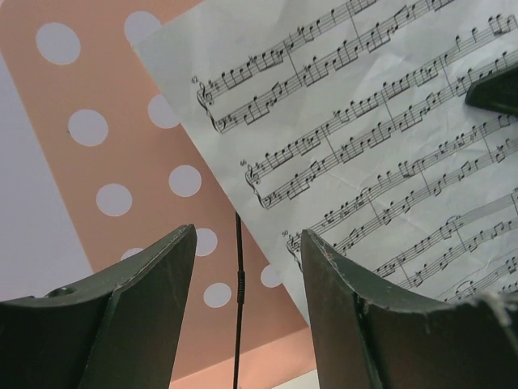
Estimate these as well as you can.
Q1. How much distance separates the camera from the page near column 322, row 109? No need to be exact. Spell it out.
A1. one hundred seventy-seven millimetres

Q2. Check: the page near column 322, row 109 lies to the left of the end effector? Write 1 for yes and 0 for no.
A2. 0

